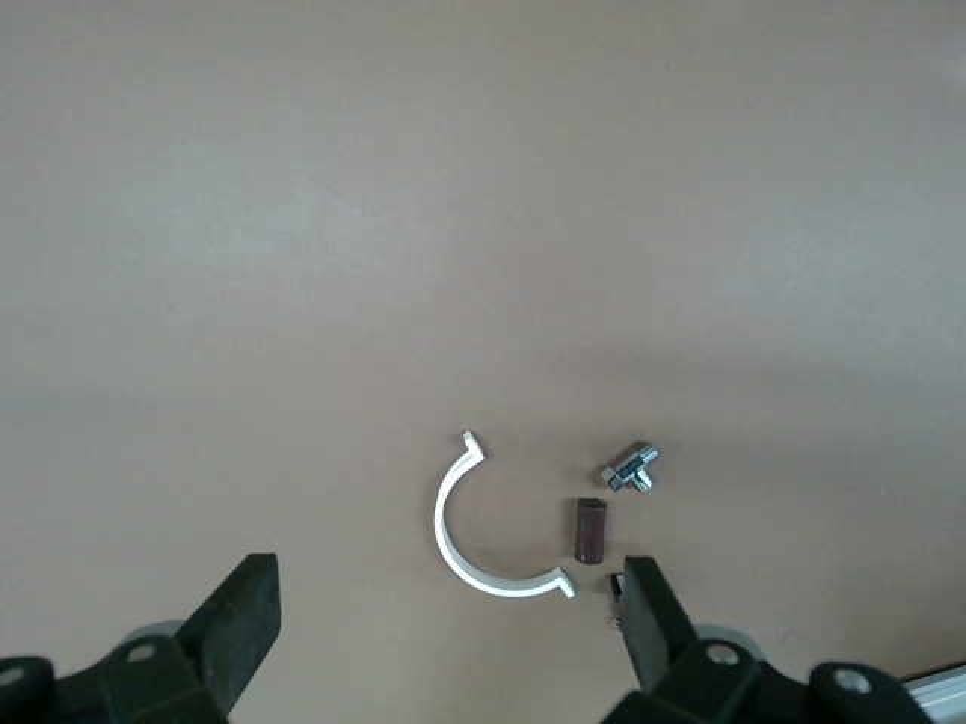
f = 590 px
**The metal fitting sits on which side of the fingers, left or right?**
right

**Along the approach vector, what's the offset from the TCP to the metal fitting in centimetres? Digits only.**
41.5

